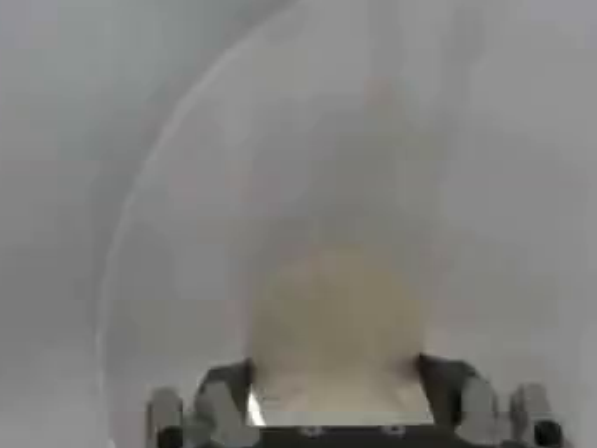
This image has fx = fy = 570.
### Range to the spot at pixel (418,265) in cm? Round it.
25 centimeters.

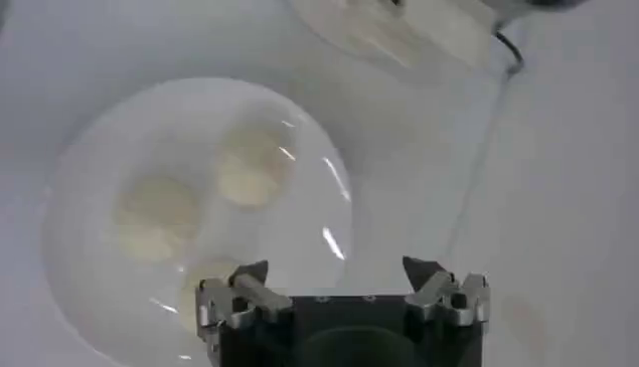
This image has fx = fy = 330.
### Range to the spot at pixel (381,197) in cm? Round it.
46 centimeters.

